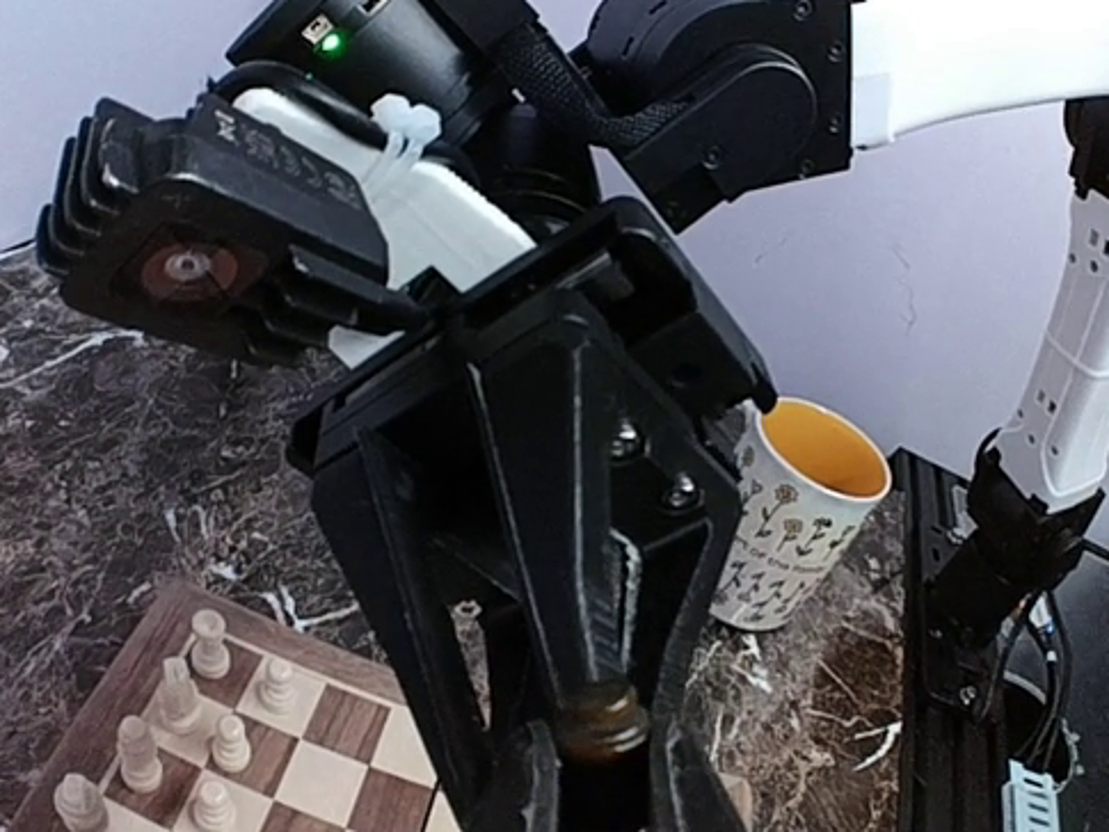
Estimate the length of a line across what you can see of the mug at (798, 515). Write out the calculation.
Physical size ≈ 13.8 cm
Edges: (762, 630), (831, 412)
Size in the image = sqrt((831 - 762)^2 + (630 - 412)^2) = 229 px
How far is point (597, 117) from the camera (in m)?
0.20
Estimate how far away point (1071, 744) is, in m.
0.43
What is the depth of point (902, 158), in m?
0.62
